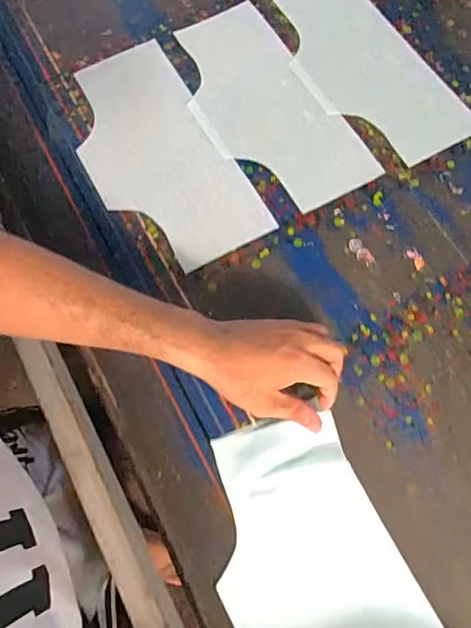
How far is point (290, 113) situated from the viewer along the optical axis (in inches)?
24.34

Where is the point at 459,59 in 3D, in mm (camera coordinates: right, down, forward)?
(313, -356, 664)

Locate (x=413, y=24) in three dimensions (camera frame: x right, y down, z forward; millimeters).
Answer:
(255, -416, 678)

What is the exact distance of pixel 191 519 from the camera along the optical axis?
1.588ft

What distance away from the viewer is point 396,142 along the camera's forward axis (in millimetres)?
618

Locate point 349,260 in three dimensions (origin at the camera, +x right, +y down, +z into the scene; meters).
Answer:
(0.132, -0.062, 0.561)

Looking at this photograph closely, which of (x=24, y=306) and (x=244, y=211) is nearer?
(x=24, y=306)

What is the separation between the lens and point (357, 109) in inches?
24.82

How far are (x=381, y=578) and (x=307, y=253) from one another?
33.6 centimetres

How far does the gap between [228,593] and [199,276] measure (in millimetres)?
316

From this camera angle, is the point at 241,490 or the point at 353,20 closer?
the point at 241,490

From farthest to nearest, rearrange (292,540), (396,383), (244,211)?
(244,211), (396,383), (292,540)

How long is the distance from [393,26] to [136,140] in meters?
0.406

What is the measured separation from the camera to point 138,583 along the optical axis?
47.0 cm

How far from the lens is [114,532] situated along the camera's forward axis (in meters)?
0.483

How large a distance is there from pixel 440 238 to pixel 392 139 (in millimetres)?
149

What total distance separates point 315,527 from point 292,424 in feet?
0.320

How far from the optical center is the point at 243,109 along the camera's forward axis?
2.025 feet

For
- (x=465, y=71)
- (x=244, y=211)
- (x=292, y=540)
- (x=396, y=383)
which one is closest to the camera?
(x=292, y=540)

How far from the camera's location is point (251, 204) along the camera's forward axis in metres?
0.579

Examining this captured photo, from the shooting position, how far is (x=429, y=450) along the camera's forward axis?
1.634ft

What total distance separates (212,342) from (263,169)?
0.863 feet
